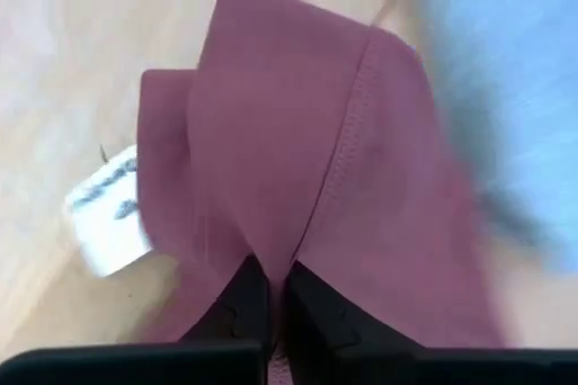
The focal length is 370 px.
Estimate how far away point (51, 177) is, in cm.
13.8
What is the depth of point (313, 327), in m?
0.068
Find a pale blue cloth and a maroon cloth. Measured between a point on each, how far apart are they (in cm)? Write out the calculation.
Pale blue cloth: pixel (512, 66), depth ≈ 14.4 cm
Maroon cloth: pixel (269, 185), depth ≈ 11.2 cm
Offset in the image plane ≈ 11.2 cm
Depth offset = 14.4 - 11.2 = 3.2 cm
Total distance = √(offset in the image plane² + depth offset²) = √(11.2² + 3.2²) = 11.6 cm
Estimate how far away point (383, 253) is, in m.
0.149
